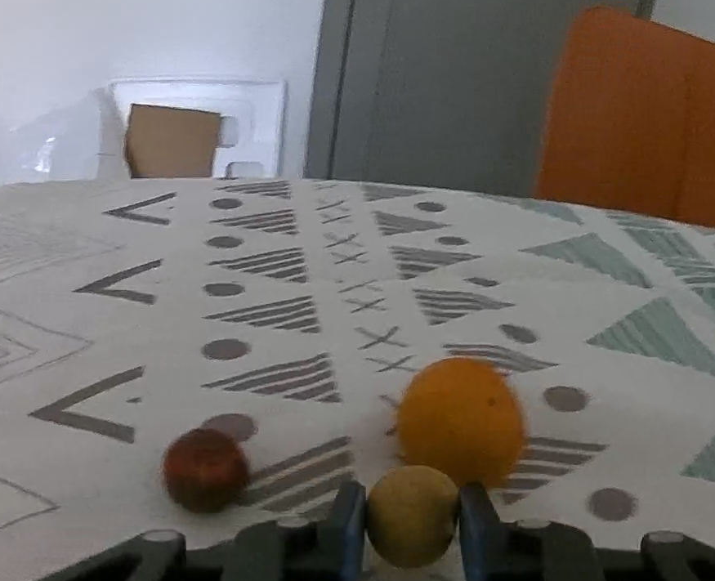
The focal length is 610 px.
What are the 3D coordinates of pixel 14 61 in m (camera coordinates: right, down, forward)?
(-0.933, -0.634, 1.372)

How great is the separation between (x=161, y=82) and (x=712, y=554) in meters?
1.612

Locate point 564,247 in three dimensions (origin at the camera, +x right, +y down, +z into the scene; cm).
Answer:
(12.5, -2.8, 35.6)

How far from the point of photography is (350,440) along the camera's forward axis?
0.649 ft

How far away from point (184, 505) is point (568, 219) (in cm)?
32.5

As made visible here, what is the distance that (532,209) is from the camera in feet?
1.338

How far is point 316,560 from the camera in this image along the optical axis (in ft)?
0.312

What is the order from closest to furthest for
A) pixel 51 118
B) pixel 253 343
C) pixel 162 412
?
pixel 162 412 < pixel 253 343 < pixel 51 118

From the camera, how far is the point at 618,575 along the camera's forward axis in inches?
3.40

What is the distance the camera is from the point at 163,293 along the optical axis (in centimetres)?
26.8

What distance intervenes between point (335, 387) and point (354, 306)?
6.1cm

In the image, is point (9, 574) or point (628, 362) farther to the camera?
point (628, 362)

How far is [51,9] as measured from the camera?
1324mm

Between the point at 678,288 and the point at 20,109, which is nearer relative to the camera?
the point at 678,288

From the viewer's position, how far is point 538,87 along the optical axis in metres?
1.565

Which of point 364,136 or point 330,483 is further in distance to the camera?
point 364,136

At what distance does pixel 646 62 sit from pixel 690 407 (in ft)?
1.830

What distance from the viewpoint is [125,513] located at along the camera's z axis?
0.537ft

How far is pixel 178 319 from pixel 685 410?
222mm

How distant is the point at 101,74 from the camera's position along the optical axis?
56.51 inches

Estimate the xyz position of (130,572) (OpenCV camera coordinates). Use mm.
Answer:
(-38, 44, 85)

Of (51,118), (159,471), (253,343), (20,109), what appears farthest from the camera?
(20,109)

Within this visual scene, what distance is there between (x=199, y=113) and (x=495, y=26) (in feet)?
2.607
